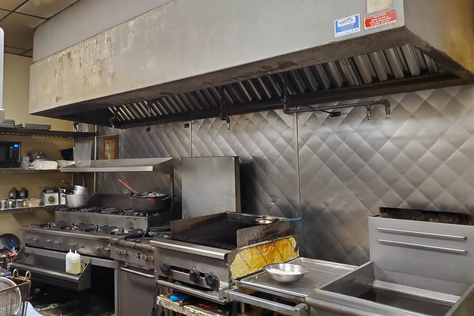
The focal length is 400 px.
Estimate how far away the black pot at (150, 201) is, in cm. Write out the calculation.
Edges: (132, 203), (171, 201)
True size ≈ 34.0 cm
Apparent size = sqrt((171 - 132)^2 + (203 - 201)^2) = 39 px
Distance from the camera = focal length * true size / apparent size = 400 * 34.0 / 39 = 348.7 cm
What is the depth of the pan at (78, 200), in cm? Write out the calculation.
Edges: (66, 201), (89, 200)
True size ≈ 22.3 cm
Apparent size = sqrt((89 - 66)^2 + (201 - 200)^2) = 23 px
Distance from the camera = focal length * true size / apparent size = 400 * 22.3 / 23 = 387.8 cm
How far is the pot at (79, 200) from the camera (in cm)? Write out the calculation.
Edges: (66, 201), (89, 200)
True size ≈ 22.3 cm
Apparent size = sqrt((89 - 66)^2 + (201 - 200)^2) = 23 px
Distance from the camera = focal length * true size / apparent size = 400 * 22.3 / 23 = 387.8 cm
